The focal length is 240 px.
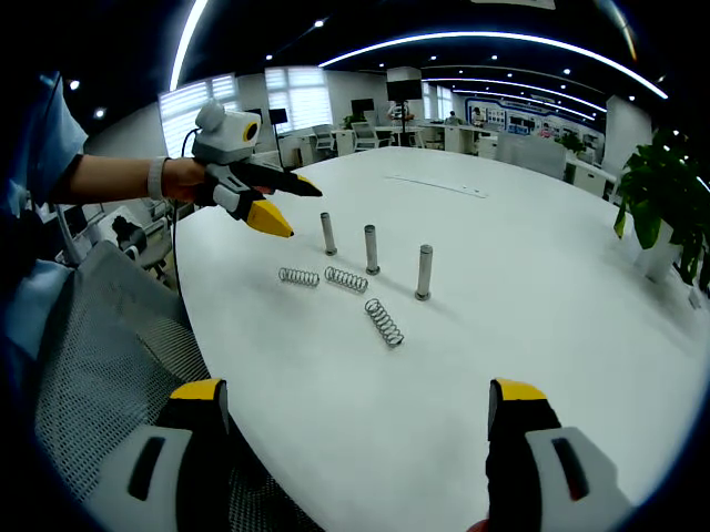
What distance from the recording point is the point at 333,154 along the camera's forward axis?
3.93 metres

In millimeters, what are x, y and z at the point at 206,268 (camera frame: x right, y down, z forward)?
(-257, -9, 335)

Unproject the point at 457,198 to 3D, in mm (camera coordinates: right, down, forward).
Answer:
(213, -163, 458)

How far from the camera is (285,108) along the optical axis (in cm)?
368.9

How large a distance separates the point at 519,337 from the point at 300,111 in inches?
207.81

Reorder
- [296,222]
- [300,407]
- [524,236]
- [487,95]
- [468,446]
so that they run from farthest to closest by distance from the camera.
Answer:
1. [487,95]
2. [296,222]
3. [524,236]
4. [300,407]
5. [468,446]

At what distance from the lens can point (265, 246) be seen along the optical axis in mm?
367

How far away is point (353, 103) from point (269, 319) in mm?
5814

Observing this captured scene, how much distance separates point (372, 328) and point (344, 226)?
0.22m

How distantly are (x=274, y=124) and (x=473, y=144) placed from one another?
4.41m

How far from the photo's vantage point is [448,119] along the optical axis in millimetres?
4685

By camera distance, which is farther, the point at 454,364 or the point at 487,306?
the point at 487,306

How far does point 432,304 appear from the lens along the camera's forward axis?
0.23 meters

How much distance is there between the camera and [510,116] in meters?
4.52

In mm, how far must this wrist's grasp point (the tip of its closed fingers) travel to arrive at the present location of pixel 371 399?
48

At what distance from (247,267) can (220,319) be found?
0.346 feet

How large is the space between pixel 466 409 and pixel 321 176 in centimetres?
73.8

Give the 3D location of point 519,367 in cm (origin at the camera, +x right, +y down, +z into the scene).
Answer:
(13.9, 8.1, 15.7)

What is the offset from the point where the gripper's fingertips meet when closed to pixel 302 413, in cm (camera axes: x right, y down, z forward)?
(-4.8, 4.5, 2.7)

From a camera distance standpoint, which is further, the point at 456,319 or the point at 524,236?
the point at 524,236

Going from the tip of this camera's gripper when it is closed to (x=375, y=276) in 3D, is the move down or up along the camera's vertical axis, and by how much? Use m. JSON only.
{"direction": "up", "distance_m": 0.059}

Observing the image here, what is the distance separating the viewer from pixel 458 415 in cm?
13.8

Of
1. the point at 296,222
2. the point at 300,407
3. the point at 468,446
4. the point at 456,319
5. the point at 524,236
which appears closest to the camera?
the point at 468,446

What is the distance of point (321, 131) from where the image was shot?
3.71 m

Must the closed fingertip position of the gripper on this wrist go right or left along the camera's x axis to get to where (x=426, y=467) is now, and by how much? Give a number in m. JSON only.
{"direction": "right", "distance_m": 0.041}

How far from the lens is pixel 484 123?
16.403 feet

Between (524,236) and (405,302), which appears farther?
(524,236)
